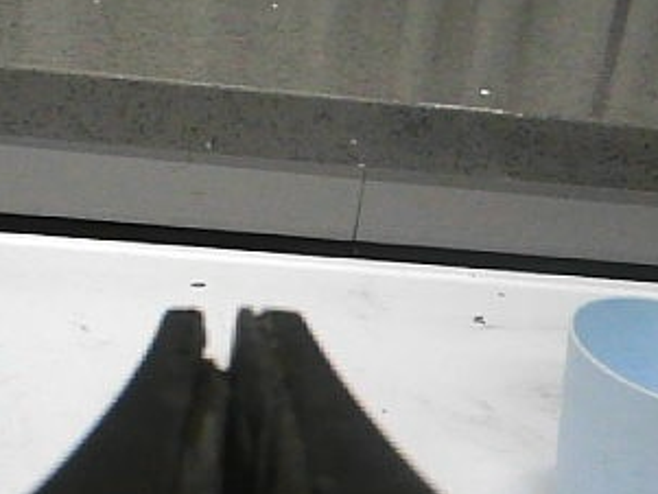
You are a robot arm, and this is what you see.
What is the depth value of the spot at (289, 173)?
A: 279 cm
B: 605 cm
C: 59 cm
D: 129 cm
C
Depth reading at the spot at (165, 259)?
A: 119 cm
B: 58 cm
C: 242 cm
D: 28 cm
B
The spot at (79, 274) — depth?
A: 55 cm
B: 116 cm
A
